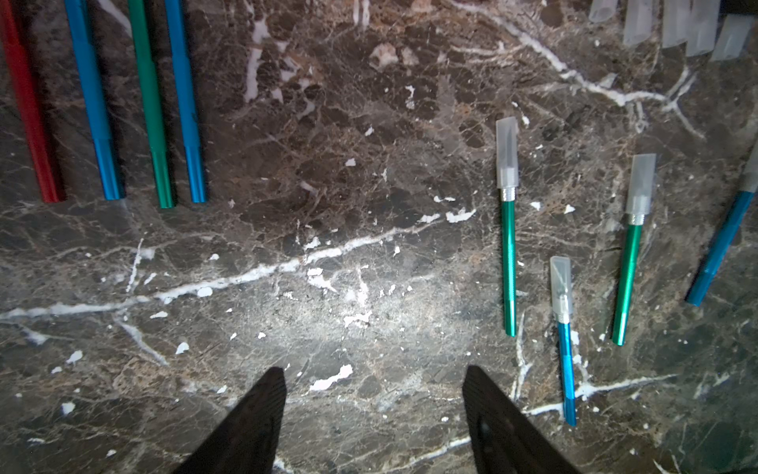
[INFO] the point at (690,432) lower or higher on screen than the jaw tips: lower
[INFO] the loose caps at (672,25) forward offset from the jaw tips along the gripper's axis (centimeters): 15
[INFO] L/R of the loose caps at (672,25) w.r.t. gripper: right
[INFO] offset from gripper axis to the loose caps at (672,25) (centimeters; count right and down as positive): [20, -12]
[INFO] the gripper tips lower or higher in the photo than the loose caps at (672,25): lower
